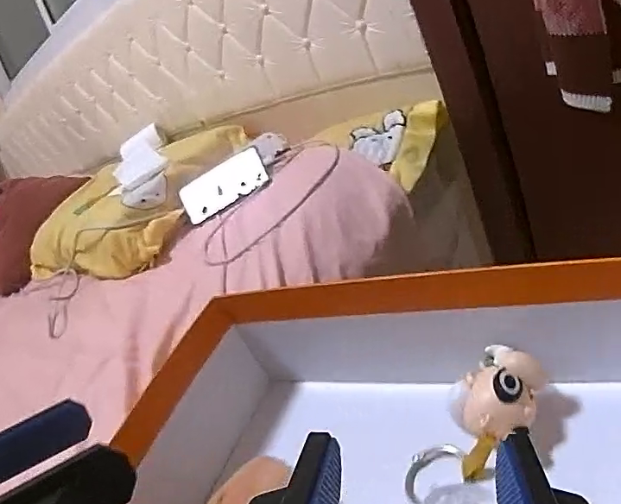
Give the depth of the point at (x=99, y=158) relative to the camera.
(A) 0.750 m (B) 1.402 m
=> (B) 1.402 m
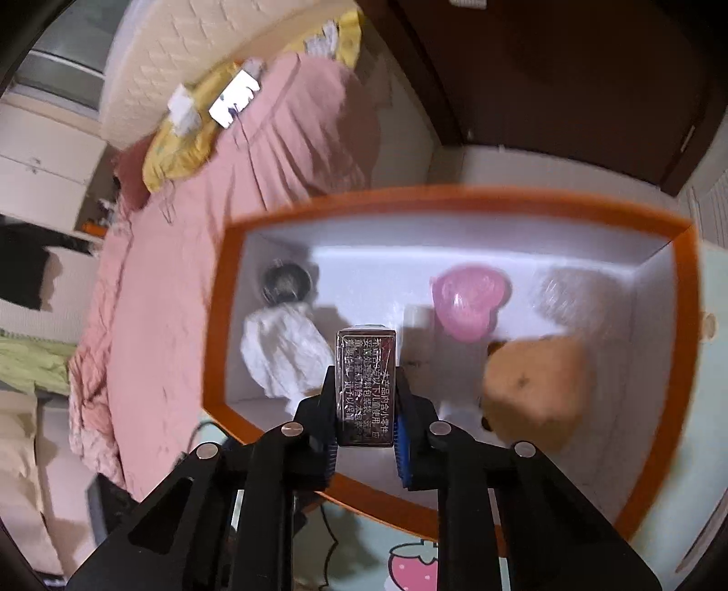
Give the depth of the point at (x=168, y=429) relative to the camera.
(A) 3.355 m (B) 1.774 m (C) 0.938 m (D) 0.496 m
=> (D) 0.496 m
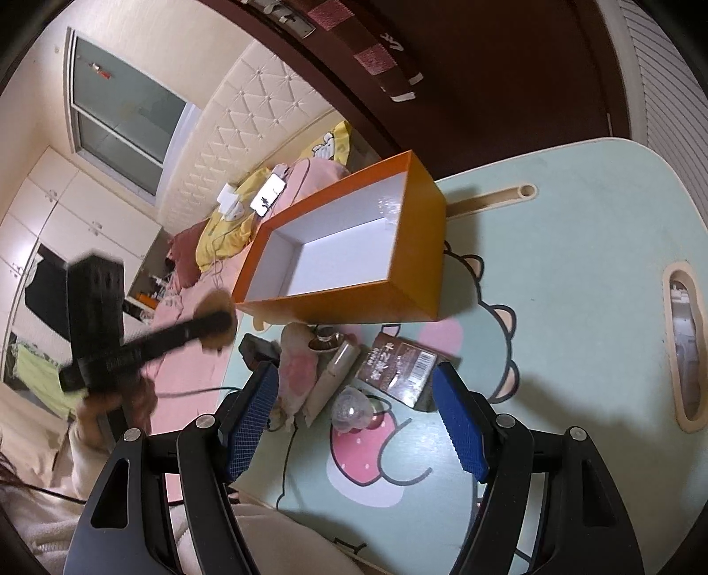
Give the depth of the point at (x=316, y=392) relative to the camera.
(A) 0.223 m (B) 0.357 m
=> (A) 0.223 m
